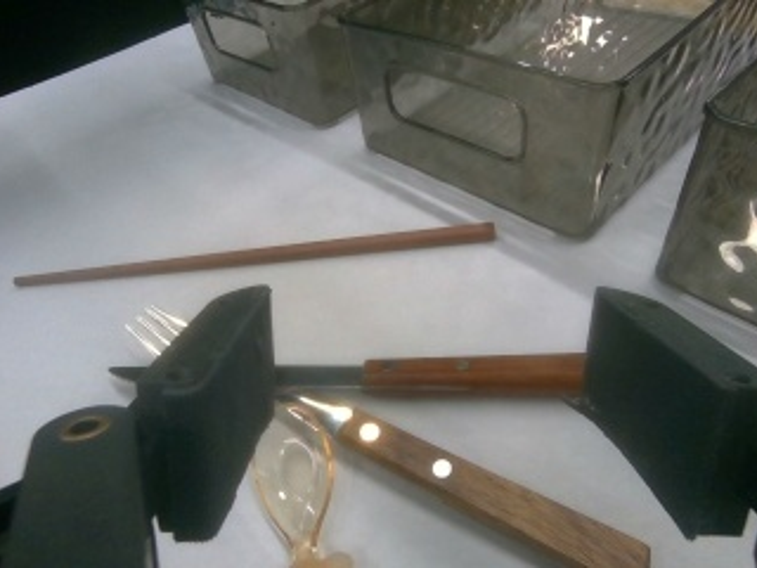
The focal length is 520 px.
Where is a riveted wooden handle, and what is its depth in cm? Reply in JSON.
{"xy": [587, 545], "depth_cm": 14.3}
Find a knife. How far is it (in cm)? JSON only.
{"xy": [502, 375], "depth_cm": 18.2}
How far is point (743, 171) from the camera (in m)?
0.161
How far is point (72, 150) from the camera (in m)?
0.368
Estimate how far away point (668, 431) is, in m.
0.077
